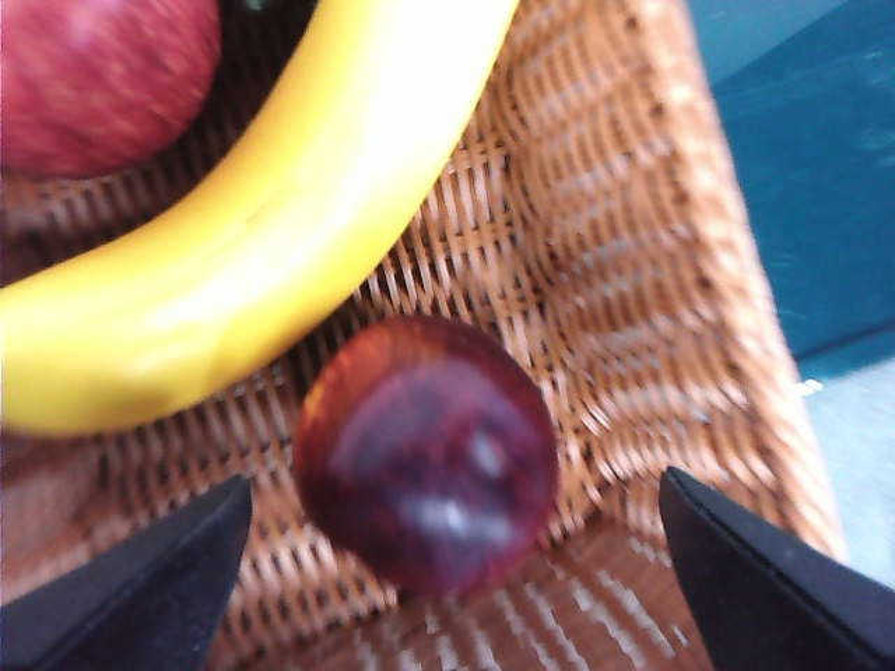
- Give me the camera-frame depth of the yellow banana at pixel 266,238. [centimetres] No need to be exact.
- ~14cm
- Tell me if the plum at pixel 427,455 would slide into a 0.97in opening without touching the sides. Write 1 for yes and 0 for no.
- 0
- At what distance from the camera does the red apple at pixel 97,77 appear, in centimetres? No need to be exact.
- ~12cm
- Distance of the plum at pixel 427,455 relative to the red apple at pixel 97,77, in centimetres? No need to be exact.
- ~9cm
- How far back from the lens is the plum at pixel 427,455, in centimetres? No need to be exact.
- ~12cm
